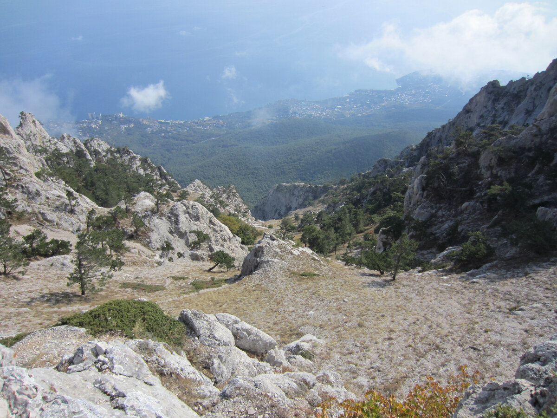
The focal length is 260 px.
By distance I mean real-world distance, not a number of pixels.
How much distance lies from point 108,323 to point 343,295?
1510 cm

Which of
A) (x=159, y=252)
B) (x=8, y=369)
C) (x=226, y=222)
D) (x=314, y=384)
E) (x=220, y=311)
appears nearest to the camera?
(x=8, y=369)

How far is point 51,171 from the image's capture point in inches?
2013

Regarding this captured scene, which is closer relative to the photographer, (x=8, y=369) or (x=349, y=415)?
(x=8, y=369)

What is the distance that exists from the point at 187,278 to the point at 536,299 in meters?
28.0

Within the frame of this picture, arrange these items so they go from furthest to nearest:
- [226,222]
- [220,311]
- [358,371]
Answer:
[226,222] → [220,311] → [358,371]

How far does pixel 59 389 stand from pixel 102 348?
1508mm

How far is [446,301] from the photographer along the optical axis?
1652 centimetres

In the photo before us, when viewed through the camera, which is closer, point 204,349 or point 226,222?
point 204,349

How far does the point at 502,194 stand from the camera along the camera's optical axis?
1097 inches

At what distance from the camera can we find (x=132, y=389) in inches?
225

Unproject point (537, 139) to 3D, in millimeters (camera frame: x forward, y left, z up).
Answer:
(30906, -30976, 8347)

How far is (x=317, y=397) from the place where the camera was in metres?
7.61

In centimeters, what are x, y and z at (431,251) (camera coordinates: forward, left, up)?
(3052, -1810, -501)

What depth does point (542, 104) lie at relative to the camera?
77375 millimetres

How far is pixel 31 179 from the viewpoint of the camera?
39.5 meters

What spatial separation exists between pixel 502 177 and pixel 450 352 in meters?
30.5

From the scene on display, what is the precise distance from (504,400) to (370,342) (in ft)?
25.2

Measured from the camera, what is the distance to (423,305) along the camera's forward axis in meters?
16.3

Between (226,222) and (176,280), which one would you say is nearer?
(176,280)

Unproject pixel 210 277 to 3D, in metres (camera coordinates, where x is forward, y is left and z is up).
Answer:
(30.17, 7.93, -7.93)

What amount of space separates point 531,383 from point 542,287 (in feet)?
47.7

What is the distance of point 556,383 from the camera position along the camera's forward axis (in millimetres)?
4703
